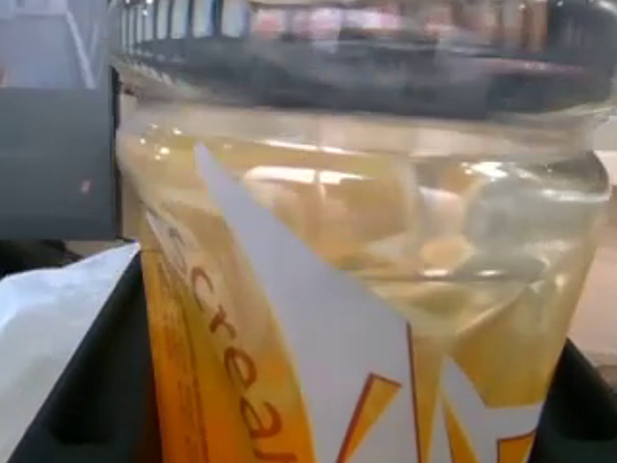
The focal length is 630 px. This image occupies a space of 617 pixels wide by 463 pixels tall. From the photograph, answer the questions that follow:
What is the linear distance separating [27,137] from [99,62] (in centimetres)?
7.0

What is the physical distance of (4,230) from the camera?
1.414 ft

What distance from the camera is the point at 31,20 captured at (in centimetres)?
41.3

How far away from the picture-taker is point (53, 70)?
416 mm

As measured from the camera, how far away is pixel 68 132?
42.1cm

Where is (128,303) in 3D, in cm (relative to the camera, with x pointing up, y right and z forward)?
(-1.2, -3.0, 10.2)

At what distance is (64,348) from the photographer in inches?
9.72

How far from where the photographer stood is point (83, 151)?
16.62 inches

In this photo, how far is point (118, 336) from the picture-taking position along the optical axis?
0.312 feet

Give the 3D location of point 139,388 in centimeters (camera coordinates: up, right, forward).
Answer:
(-2.2, -2.3, 8.4)

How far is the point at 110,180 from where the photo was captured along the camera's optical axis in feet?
1.40

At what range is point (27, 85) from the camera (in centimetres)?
41.7

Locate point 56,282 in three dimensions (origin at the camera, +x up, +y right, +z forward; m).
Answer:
(-0.019, -0.095, 0.233)
